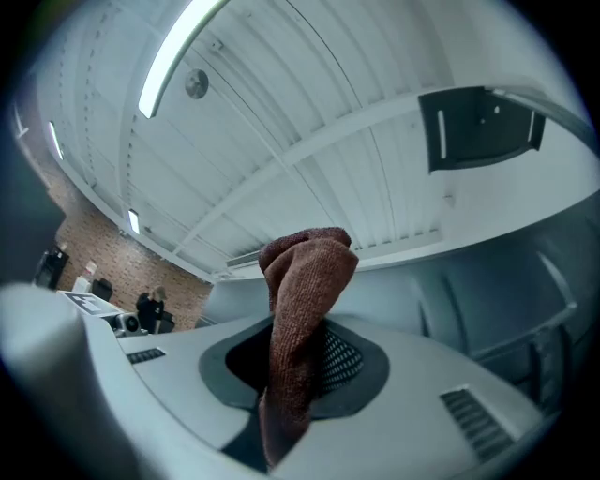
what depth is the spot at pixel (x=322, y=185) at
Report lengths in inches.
52.7 in.
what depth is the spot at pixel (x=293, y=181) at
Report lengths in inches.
53.3 in.
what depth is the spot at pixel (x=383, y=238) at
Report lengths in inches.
72.3 in.
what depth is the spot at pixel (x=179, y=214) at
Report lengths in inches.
78.9 in.
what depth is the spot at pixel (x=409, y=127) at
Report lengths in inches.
29.6 in.
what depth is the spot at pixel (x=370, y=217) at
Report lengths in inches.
62.0 in.
